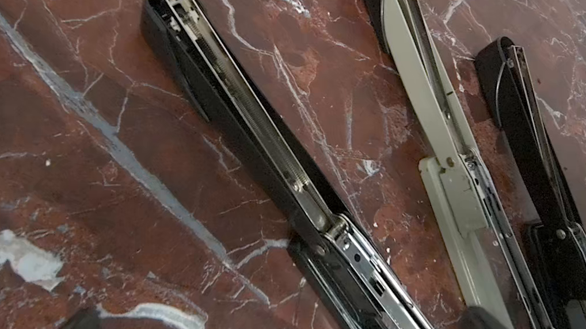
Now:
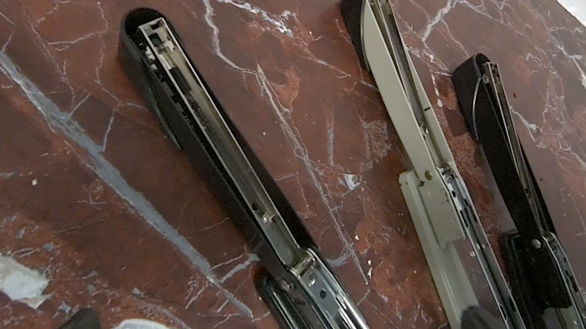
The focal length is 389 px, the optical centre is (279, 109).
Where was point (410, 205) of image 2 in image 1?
[430, 192]
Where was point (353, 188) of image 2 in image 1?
[371, 174]
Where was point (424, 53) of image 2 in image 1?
[446, 36]
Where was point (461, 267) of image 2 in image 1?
[483, 257]
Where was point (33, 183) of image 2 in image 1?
[47, 163]
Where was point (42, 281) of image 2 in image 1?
[56, 263]
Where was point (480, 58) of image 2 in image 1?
[505, 42]
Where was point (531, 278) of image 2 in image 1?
[554, 269]
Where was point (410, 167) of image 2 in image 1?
[430, 154]
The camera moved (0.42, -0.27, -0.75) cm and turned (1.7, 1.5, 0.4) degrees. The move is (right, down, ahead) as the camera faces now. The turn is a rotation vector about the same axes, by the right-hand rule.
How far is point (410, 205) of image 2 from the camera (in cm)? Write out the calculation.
Match in image 1: (430, 192)
Lens distortion: small, but non-square pixels can throw off triangulation
Depth by eye ≈ 26.6 cm
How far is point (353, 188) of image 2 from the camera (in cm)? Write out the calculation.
Match in image 1: (371, 174)
Lens distortion: small
Without the rotation = (371, 174) rotated by (-1.7, -1.5, -0.4) degrees = (361, 185)
Shift in x = 361 − 353 = 8 px, too small to triangulate
Depth by eye ≈ 25.2 cm
